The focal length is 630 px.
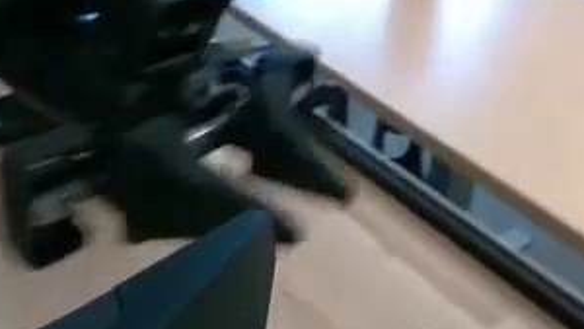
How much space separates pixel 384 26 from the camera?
3.478ft

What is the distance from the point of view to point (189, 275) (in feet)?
0.270

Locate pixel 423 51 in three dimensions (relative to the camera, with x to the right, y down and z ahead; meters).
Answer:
(0.210, -0.180, 0.981)

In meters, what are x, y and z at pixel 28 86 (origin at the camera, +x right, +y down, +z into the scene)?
(-0.130, -0.040, 0.335)

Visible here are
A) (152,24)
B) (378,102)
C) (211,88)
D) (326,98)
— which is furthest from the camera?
(378,102)

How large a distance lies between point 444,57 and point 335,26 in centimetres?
20.0

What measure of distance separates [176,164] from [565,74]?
815mm

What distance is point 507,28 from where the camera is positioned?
1072mm

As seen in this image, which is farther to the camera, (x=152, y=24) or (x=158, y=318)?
(x=152, y=24)

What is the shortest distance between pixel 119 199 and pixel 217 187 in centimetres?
4.3

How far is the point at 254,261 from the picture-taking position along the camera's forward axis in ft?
0.313

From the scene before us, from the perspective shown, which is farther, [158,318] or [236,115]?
[236,115]

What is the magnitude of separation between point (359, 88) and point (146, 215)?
624 millimetres

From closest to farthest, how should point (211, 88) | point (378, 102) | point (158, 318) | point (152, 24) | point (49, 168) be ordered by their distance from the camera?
1. point (158, 318)
2. point (49, 168)
3. point (152, 24)
4. point (211, 88)
5. point (378, 102)

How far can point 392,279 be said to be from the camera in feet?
1.816

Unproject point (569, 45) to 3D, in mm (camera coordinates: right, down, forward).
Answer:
(475, -203, 1017)

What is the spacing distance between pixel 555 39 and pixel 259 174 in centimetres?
87.9

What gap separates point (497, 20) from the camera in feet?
3.602

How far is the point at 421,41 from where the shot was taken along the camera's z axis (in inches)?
39.76

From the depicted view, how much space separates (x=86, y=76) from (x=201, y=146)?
2.47 inches

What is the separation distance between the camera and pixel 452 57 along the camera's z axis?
963mm

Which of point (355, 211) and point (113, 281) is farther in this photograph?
point (355, 211)

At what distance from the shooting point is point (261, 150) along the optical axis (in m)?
0.328
